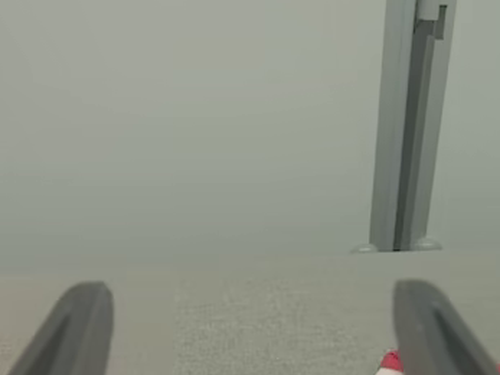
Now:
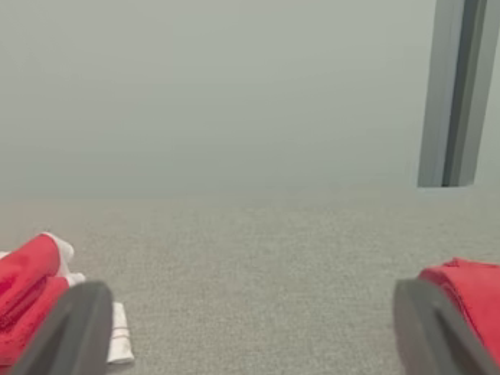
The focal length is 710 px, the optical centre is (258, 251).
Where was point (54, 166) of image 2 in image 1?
out of view
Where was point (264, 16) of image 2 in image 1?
[209, 74]
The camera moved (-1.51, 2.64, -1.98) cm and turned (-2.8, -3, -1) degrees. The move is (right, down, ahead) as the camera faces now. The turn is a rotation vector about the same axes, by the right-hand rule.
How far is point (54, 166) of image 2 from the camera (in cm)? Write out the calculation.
In image 1: out of view, so can't triangulate
Depth ≈ 78.7 cm
